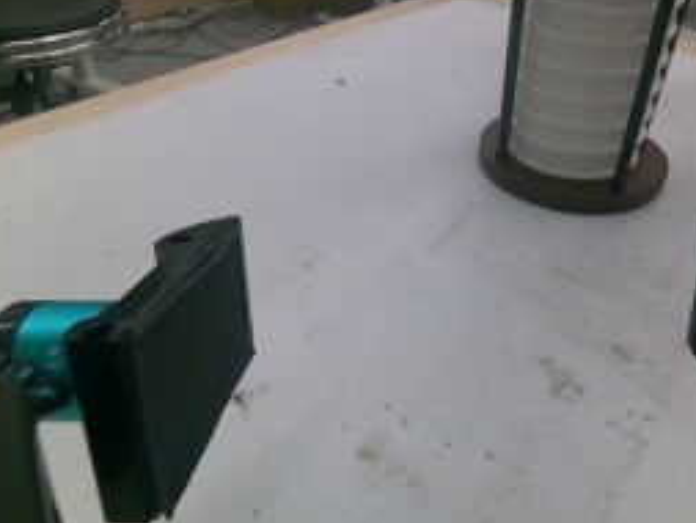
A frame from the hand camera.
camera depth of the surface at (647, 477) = 18.4 cm
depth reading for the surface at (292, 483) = 19.1 cm
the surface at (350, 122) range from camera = 39.0 cm
